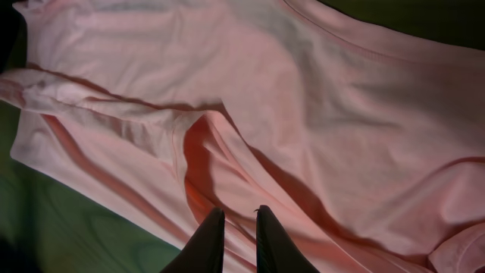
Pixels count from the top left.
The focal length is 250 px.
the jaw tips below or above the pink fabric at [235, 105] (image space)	below
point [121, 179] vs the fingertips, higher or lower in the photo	higher
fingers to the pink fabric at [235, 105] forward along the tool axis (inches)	6
